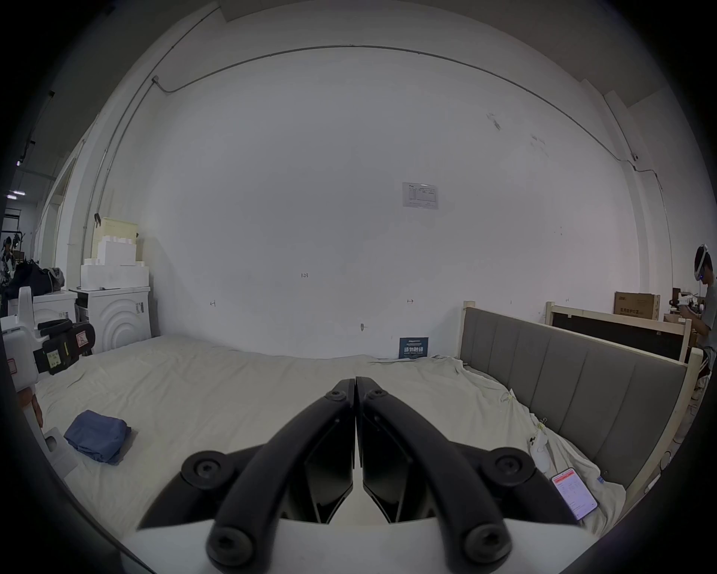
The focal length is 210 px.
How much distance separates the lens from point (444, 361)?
1.036 metres

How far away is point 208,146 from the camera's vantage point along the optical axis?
3.670 ft

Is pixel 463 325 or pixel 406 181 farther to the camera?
pixel 406 181

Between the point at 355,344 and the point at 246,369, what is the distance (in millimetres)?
610

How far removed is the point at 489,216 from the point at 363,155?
90.5cm

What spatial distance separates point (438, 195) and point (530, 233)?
0.791 m

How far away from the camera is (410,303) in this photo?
1.201 m

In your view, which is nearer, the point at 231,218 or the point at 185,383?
the point at 185,383

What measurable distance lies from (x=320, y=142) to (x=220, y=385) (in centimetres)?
143.2

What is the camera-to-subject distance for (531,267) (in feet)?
3.965

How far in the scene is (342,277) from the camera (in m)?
1.187

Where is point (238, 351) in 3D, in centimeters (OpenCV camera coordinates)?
(-71.5, 37.8, 109.3)

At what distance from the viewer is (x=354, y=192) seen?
1.170 metres

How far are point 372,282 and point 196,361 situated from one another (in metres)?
1.047

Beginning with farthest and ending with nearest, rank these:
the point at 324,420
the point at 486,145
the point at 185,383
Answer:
the point at 486,145, the point at 185,383, the point at 324,420

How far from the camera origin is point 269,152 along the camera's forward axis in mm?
1140

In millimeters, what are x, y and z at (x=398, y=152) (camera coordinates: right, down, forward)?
(249, -861, 1164)

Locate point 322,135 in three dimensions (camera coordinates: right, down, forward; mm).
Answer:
(-237, -994, 1144)

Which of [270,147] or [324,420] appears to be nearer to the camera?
[324,420]

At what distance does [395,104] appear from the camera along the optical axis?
1.146 m

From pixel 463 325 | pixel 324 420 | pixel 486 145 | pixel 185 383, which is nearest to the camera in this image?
pixel 324 420

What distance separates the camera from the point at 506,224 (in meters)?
1.196

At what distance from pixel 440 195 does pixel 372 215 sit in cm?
45.3
